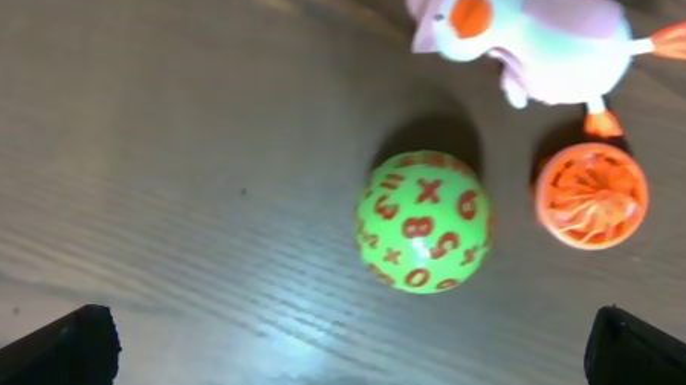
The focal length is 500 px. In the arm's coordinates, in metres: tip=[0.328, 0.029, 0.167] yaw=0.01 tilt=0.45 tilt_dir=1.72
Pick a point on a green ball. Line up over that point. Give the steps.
Green ball: pixel (423, 219)
Spot straight below the gripper: (358, 230)
Error right in the picture: about 0.028 m
Error up in the picture: about 0.007 m
Picture right, in the arm's axes = (cos(yaw), sin(yaw)) = (cos(0.01), sin(0.01)) = (1.000, 0.010)
Picture up, in the arm's axes = (-sin(yaw), cos(yaw)) = (-0.010, 1.000)
Move = error right * picture right + error up * picture up = 0.028 * (1.000, 0.010) + 0.007 * (-0.010, 1.000) = (0.028, 0.007) m
New position = tip + move = (0.328, 0.029) + (0.028, 0.007) = (0.356, 0.036) m
Length of the move = sqrt(0.028^2 + 0.007^2) = 0.029 m
Lined up before moving (within 0.02 m)? 0.029 >= 0.02, so no
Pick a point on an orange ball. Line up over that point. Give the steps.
Orange ball: pixel (590, 194)
Spot straight below the gripper: (358, 230)
Error right in the picture: about 0.110 m
Error up in the picture: about 0.016 m
Picture right, in the arm's axes = (cos(yaw), sin(yaw)) = (cos(0.01), sin(0.01)) = (1.000, 0.010)
Picture up, in the arm's axes = (-sin(yaw), cos(yaw)) = (-0.010, 1.000)
Move = error right * picture right + error up * picture up = 0.110 * (1.000, 0.010) + 0.016 * (-0.010, 1.000) = (0.110, 0.017) m
New position = tip + move = (0.328, 0.029) + (0.110, 0.017) = (0.438, 0.046) m
Length of the move = sqrt(0.110^2 + 0.017^2) = 0.111 m
Lined up before moving (within 0.02 m)? 0.111 >= 0.02, so no
